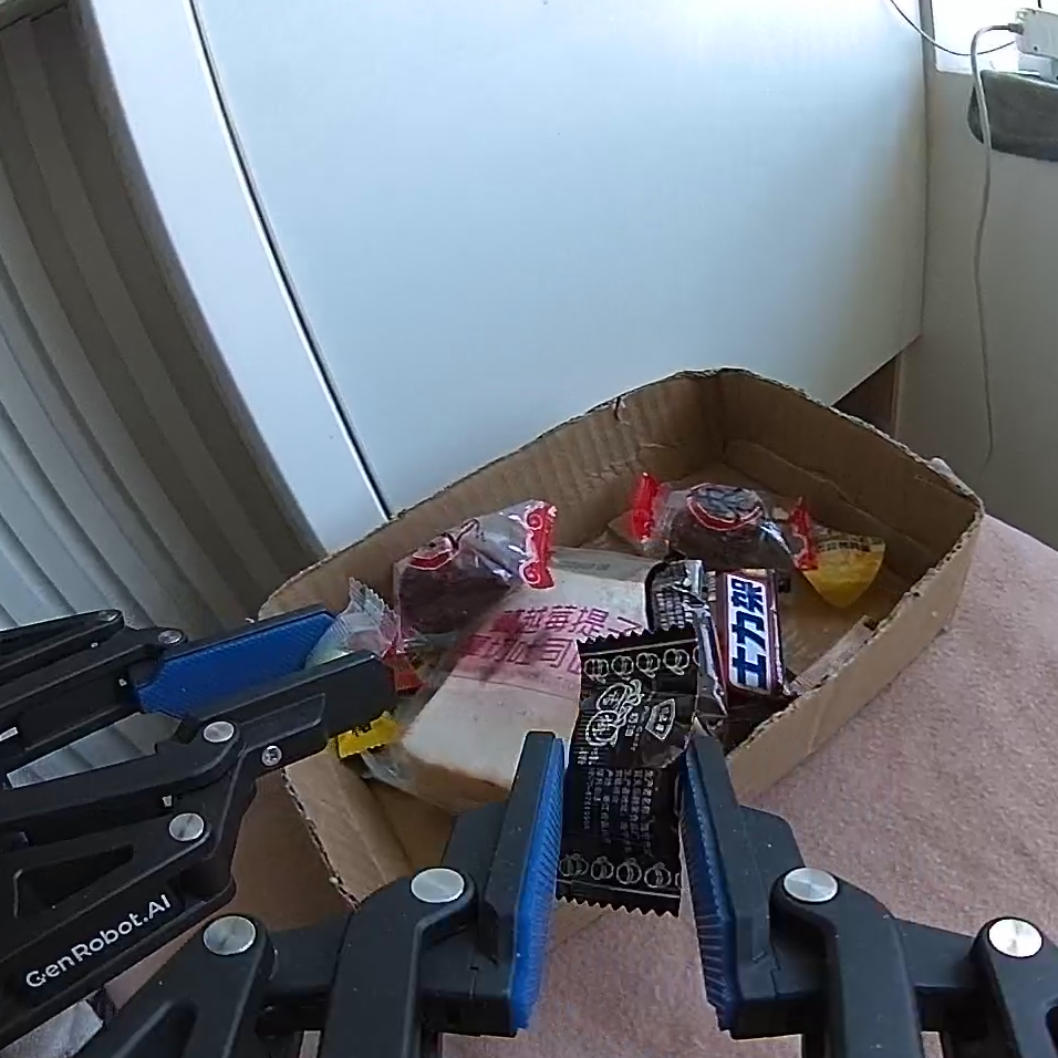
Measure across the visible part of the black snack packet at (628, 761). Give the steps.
True size ≈ 5.1 cm
Edges: (617, 907), (638, 634)
Apparent size = √((638 − 617)² + (907 − 634)²) = 274 px
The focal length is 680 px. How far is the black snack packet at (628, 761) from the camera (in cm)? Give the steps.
Distance = focal length × true size / apparent size = 680 × 5.1 / 274 = 12.7 cm
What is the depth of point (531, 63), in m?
0.26
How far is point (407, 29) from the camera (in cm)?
21.6
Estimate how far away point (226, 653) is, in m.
0.15
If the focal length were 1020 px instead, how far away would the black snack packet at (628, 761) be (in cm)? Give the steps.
Distance = focal length × true size / apparent size = 1020 × 5.1 / 274 = 19.0 cm
